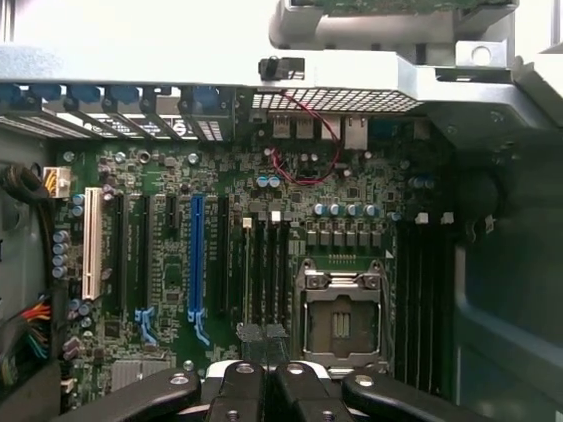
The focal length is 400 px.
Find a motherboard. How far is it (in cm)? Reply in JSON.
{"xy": [186, 247], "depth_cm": 31.8}
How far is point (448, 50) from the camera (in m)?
0.342
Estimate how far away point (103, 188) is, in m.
0.309
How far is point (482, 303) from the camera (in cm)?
29.0
